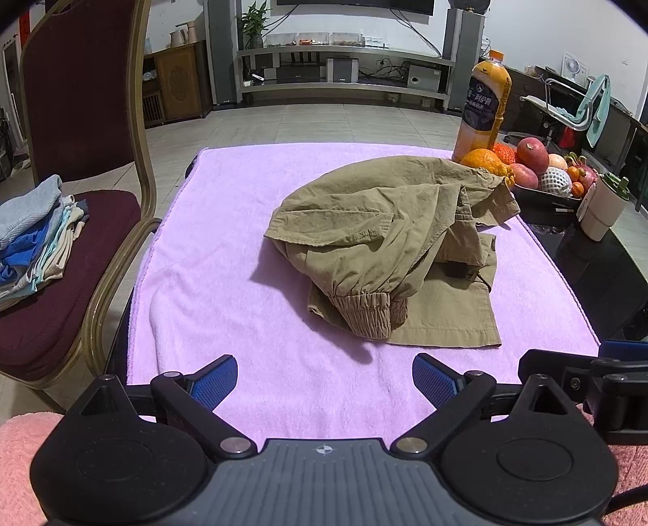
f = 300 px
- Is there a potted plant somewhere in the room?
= Yes, there is
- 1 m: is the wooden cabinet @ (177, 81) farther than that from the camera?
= yes
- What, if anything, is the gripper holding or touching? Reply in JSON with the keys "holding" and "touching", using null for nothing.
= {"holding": null, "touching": null}
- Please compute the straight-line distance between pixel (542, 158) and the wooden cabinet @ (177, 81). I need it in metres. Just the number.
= 2.2
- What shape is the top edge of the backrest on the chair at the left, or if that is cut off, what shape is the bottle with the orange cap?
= The chair's top edge is cut off, but the bottle is tall and roughly cylindrical, narrowing towards its cap.
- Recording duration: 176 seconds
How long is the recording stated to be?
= 176 seconds
